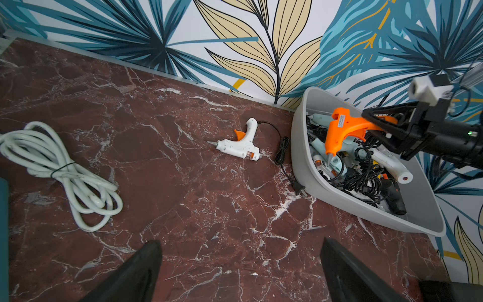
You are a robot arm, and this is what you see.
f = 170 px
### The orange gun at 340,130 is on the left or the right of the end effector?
right

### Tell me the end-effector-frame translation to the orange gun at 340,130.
right by 20.4 cm; down by 3.6 cm; forward by 26.5 cm

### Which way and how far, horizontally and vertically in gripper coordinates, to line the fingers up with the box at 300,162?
right by 14.0 cm; down by 11.7 cm

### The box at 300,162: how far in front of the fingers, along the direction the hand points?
~28.2 cm

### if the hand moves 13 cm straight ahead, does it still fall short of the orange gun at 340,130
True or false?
true

